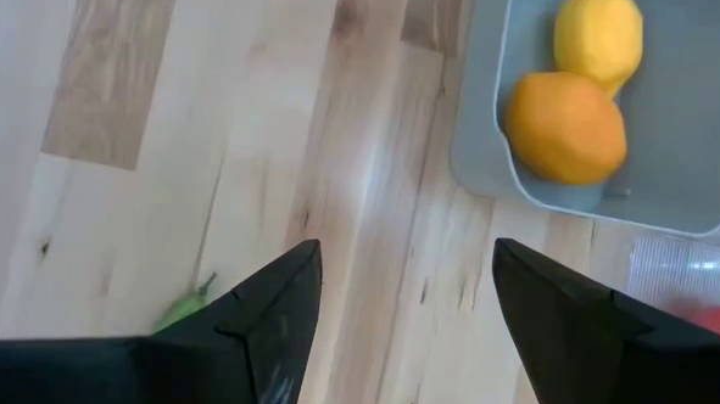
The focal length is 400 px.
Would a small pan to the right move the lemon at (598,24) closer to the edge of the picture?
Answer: no
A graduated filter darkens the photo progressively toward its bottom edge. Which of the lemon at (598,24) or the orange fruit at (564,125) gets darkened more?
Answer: the orange fruit
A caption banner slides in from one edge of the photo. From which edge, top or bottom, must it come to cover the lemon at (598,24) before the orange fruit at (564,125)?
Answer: top
